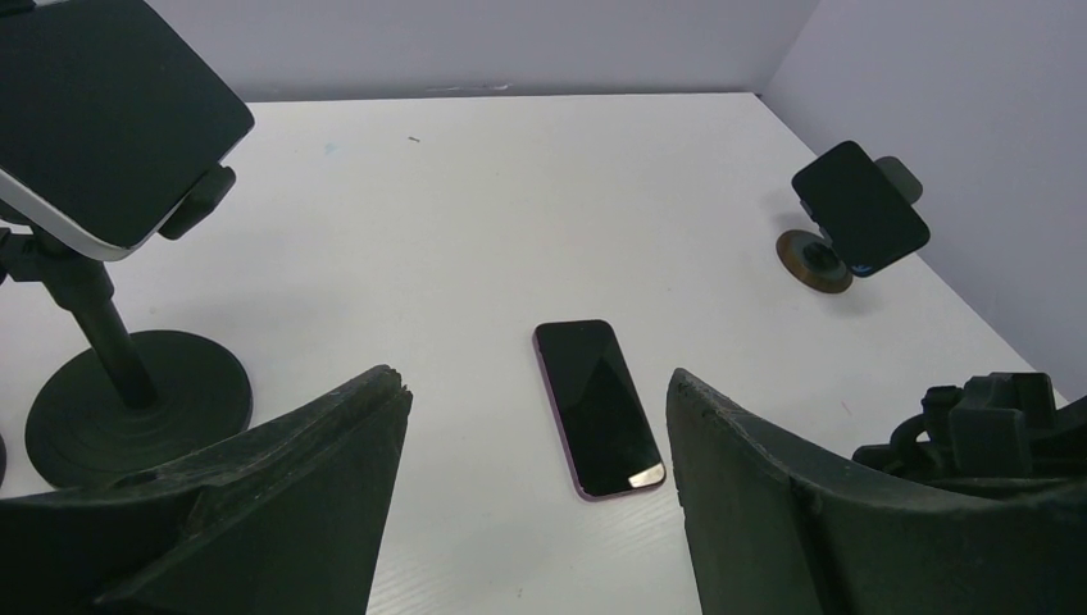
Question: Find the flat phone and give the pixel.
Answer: (597,405)

